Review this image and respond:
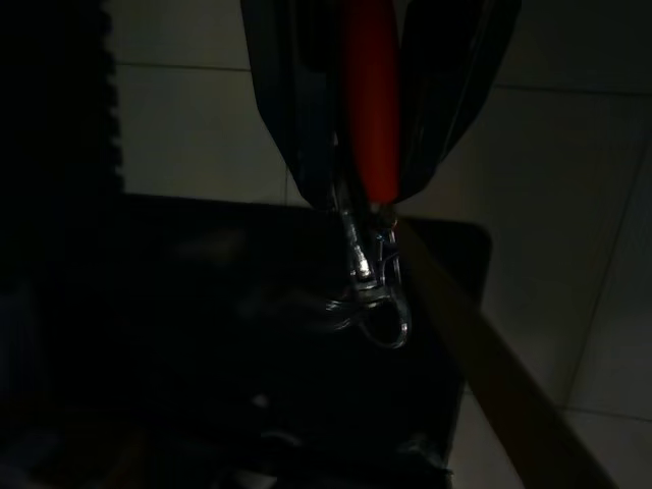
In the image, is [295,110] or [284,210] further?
[284,210]

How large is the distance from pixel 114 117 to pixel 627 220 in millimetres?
1024

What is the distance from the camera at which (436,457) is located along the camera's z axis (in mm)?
976

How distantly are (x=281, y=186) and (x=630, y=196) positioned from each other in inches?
25.42

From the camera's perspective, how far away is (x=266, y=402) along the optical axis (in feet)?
3.201

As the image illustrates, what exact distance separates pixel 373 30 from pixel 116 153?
3.036ft

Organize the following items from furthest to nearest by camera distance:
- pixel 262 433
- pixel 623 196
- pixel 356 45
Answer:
pixel 262 433
pixel 623 196
pixel 356 45

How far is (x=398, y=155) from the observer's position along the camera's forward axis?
83 mm

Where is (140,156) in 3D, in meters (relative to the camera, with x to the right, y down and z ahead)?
(-0.393, -0.201, 0.847)

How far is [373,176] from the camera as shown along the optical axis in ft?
0.279

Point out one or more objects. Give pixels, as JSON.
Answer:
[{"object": "keys", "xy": [374, 289]}]

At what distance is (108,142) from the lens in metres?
0.849

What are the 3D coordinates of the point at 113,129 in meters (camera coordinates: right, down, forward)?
(-0.448, -0.256, 0.843)

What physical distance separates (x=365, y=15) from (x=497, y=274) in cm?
80.9

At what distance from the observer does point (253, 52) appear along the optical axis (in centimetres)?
6.8

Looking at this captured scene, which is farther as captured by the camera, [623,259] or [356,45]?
[623,259]

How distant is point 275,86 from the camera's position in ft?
0.236

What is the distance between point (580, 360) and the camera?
833 mm
